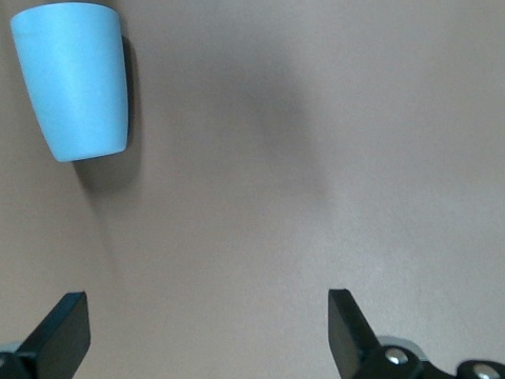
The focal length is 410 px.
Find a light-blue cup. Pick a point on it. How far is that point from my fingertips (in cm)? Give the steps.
Where the fingertips would meet: at (209, 297), depth ≈ 16.4 cm
Light-blue cup: at (68, 42), depth ≈ 28.0 cm
Ahead = object depth - fingertip depth = 28.0 - 16.4 = 11.6 cm
Right of the fingertips ≈ -10.5 cm
Down from the fingertips ≈ -13.3 cm
Total distance = √(ahead² + right² + down²) = √(11.6² + (-10.5)² + (-13.3)²) = 20.5 cm
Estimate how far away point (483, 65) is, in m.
0.296
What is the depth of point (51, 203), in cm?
34.9
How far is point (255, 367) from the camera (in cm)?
31.4
